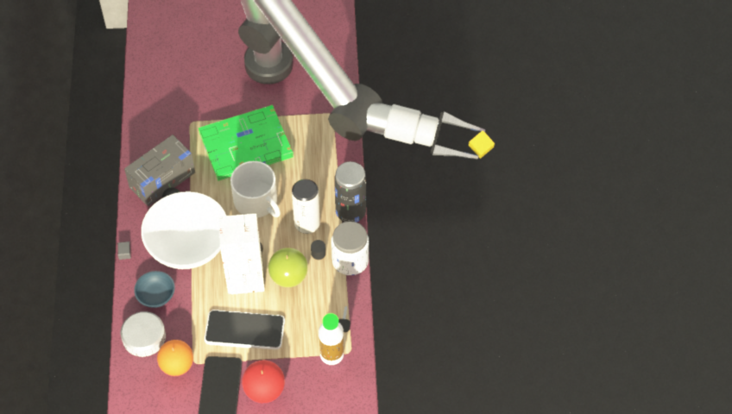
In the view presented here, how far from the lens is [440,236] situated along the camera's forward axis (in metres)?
3.827

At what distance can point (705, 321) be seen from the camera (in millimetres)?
3694

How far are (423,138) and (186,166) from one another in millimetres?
499

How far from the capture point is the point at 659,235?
382.9cm

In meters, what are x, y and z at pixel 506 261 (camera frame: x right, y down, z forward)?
(0.376, 0.147, 3.787)

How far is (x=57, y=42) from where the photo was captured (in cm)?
391.3

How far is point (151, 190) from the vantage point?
291.4 cm

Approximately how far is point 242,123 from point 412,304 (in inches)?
35.37

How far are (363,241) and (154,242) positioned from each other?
435 millimetres

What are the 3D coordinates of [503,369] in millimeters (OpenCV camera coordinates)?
(353, 417, 3621)

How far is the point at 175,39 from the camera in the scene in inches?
125.33

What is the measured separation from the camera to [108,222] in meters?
3.849

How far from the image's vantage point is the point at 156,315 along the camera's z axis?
281.8cm

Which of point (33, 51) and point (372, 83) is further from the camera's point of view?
point (372, 83)

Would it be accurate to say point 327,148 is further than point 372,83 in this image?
No

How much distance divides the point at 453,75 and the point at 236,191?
138.4 centimetres
